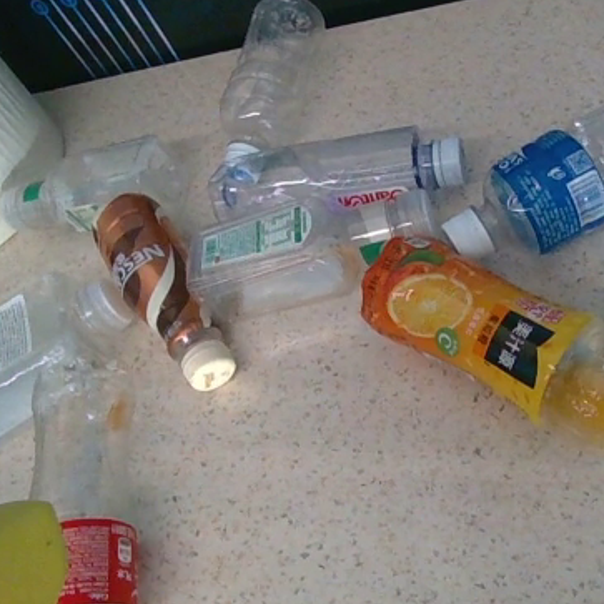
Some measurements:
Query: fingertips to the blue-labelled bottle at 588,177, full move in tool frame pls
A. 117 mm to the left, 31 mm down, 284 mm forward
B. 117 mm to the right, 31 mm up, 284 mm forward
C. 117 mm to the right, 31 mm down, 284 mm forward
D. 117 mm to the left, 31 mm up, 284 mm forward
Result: C
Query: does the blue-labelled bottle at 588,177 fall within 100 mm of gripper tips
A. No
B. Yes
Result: A
